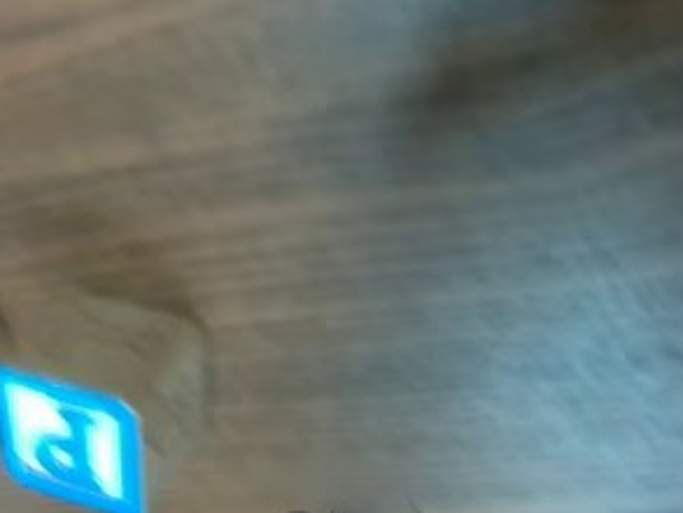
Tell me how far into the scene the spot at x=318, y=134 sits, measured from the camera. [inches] 5.2 inches
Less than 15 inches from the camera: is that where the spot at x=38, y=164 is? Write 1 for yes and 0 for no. 1
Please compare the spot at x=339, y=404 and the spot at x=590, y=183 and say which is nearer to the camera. The spot at x=590, y=183
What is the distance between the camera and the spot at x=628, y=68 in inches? 4.5 inches
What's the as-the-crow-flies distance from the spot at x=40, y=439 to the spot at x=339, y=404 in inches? 2.3 inches
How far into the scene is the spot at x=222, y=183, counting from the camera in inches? 5.6 inches
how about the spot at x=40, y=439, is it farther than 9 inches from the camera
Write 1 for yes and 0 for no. 0
